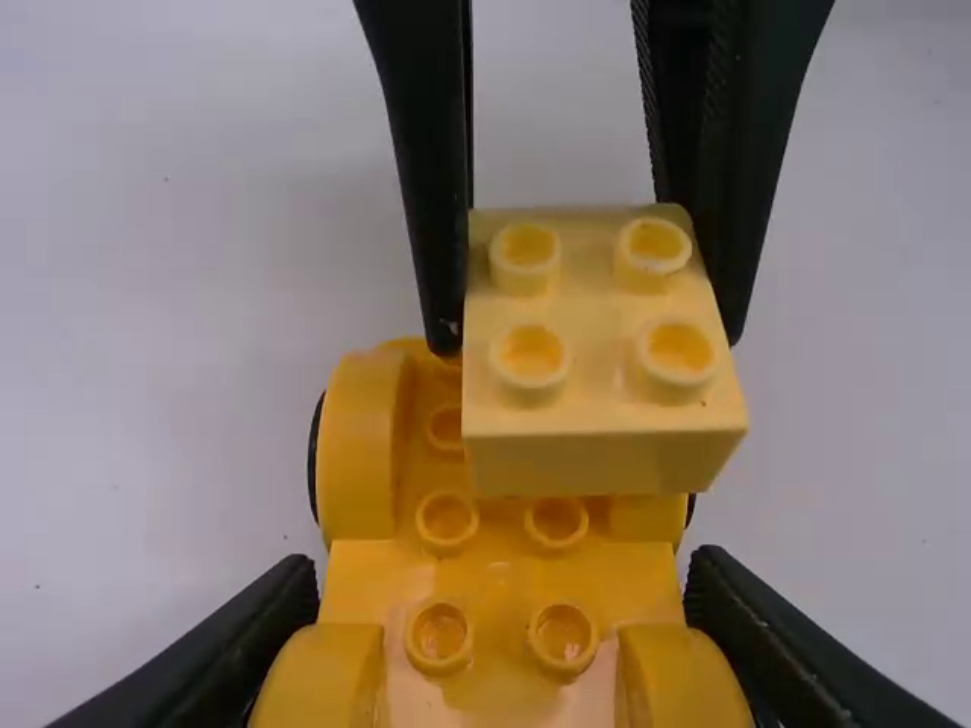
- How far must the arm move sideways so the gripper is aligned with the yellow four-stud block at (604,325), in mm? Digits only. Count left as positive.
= -13
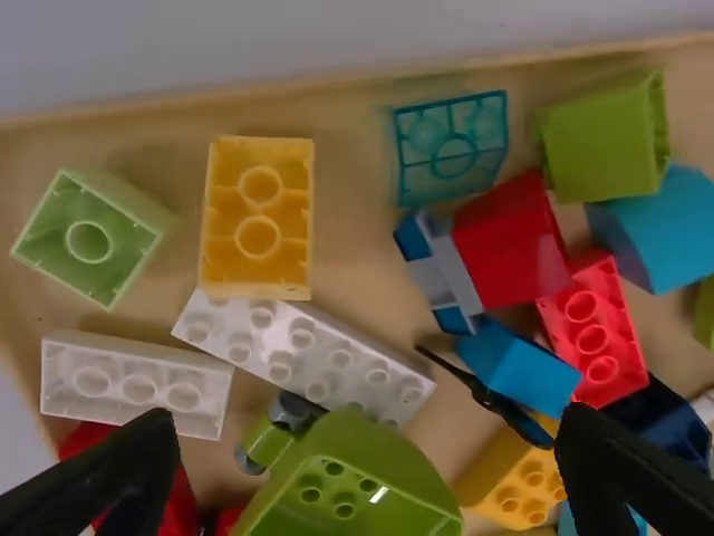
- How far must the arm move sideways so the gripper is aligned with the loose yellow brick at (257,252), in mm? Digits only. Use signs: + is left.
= +33
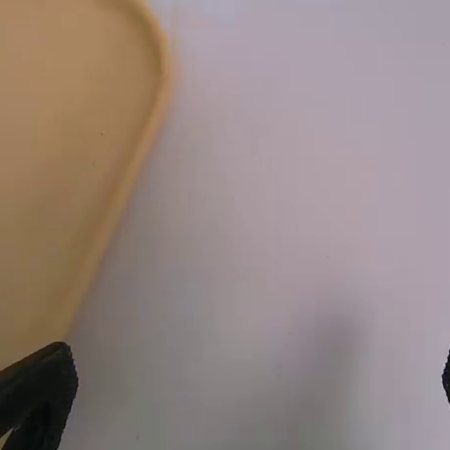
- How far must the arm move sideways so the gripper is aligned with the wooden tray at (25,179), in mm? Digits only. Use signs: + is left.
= +70
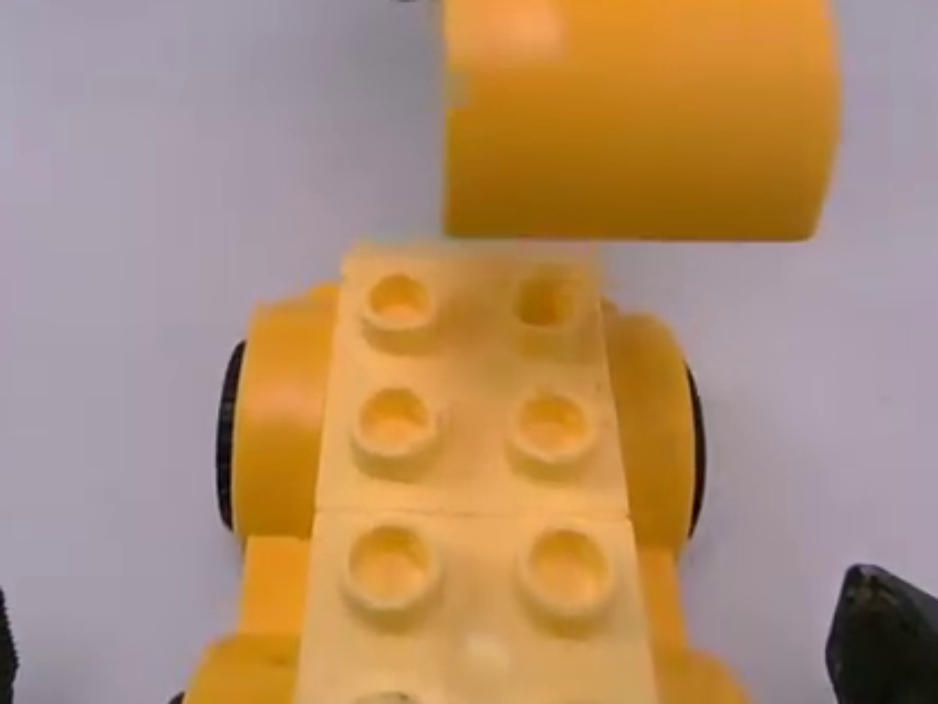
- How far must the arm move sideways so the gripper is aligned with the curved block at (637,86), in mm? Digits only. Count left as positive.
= -17
